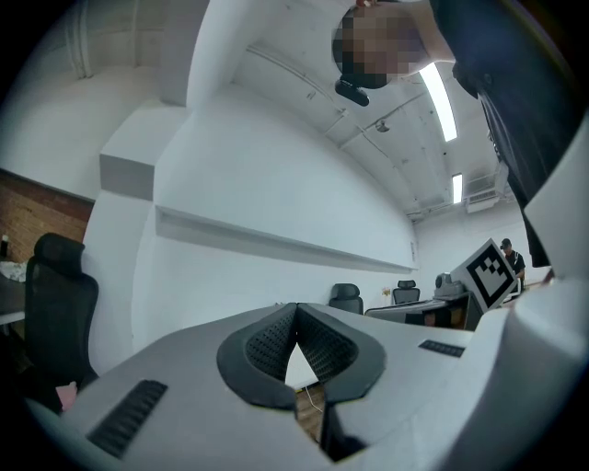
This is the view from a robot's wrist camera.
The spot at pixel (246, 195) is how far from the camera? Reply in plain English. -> Looking through the camera, the spot at pixel (246, 195) is about 98 centimetres away.
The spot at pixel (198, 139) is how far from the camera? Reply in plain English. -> Looking through the camera, the spot at pixel (198, 139) is about 83 centimetres away.
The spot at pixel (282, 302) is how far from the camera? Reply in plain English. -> Looking through the camera, the spot at pixel (282, 302) is about 111 centimetres away.
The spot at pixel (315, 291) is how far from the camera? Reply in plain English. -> Looking through the camera, the spot at pixel (315, 291) is about 132 centimetres away.
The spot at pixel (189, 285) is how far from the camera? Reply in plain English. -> Looking through the camera, the spot at pixel (189, 285) is about 77 centimetres away.
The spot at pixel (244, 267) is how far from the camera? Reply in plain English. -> Looking through the camera, the spot at pixel (244, 267) is about 101 centimetres away.
